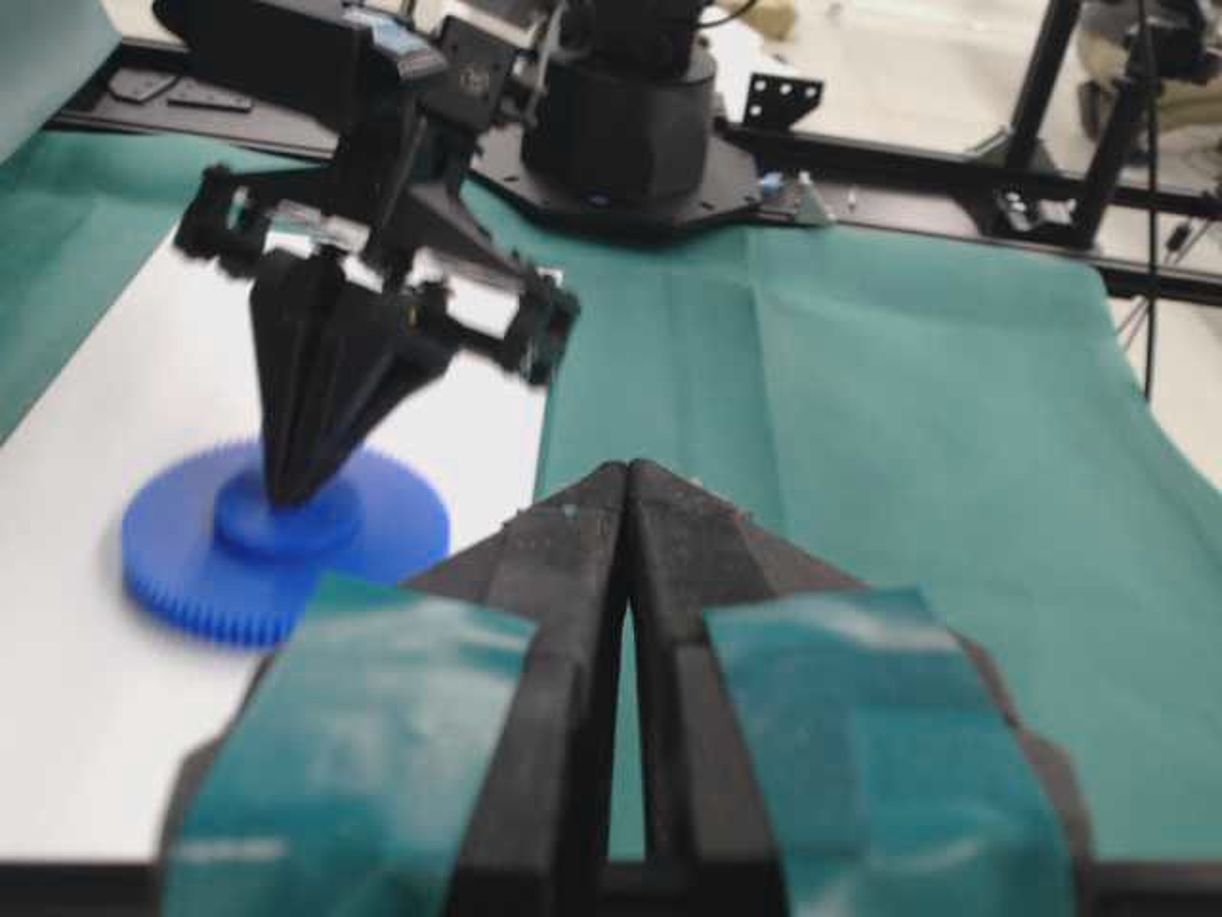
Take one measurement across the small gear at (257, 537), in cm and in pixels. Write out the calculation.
Real span ~ 12.1 cm
Endpoints: (138, 598), (403, 465)
Apparent span = sqrt((403 - 138)**2 + (598 - 465)**2) = 297 px
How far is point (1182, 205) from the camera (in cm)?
100.0
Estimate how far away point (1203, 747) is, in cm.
46.7
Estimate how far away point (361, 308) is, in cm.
41.6
